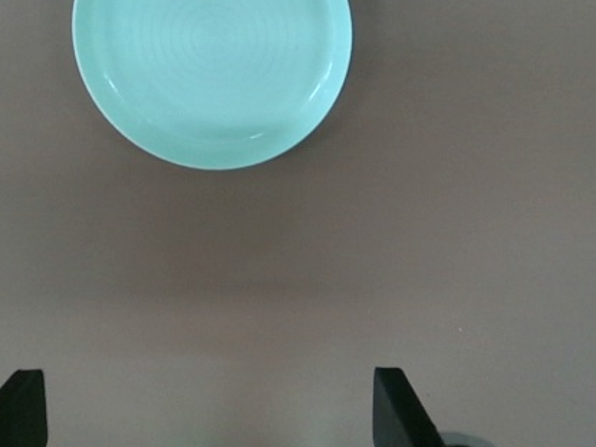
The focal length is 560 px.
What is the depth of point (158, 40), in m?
0.39
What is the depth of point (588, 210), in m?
0.45
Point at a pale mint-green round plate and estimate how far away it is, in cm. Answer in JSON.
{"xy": [214, 28], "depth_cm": 38.4}
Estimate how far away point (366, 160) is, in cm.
43.0
